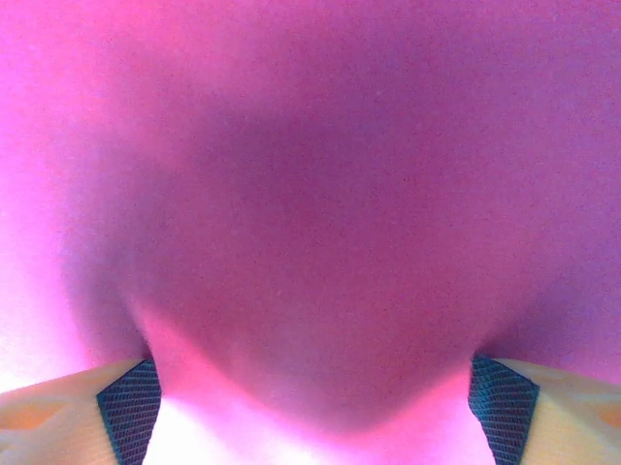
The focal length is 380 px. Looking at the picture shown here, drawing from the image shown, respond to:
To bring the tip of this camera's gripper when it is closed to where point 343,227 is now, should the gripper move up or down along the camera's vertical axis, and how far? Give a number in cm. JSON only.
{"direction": "up", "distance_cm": 3.7}

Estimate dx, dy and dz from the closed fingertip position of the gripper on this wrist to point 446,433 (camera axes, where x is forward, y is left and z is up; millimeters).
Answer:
(8, -35, -18)

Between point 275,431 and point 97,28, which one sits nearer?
point 97,28

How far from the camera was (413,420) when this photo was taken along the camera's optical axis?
0.326ft

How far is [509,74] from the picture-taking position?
6.6 cm

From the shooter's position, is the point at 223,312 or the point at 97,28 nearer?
the point at 97,28

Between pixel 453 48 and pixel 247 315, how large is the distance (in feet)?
0.222

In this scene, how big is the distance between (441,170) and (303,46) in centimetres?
3.4

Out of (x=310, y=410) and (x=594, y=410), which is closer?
(x=594, y=410)

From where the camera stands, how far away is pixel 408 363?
92 mm

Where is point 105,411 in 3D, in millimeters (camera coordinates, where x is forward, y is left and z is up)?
(72, 39, -33)

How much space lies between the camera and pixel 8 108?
7.0 centimetres

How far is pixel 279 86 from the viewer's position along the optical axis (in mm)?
68

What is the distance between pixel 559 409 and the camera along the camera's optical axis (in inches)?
2.55

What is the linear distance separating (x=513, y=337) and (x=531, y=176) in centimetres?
3.9

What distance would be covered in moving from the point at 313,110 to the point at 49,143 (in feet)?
0.168

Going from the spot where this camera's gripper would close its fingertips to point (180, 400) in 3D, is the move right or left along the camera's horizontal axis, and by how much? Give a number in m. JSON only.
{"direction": "left", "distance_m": 0.035}

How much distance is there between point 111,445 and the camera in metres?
0.074

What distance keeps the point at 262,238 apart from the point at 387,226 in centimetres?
2.6

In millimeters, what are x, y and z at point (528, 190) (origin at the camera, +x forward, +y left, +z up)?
(75, -43, 9)

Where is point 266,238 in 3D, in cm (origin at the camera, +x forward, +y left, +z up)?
(8.0, 1.0, 0.0)

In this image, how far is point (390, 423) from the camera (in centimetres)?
10.0

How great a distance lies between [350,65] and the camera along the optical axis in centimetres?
6.6

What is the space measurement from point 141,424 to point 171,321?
0.024 meters

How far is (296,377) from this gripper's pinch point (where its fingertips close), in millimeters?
5
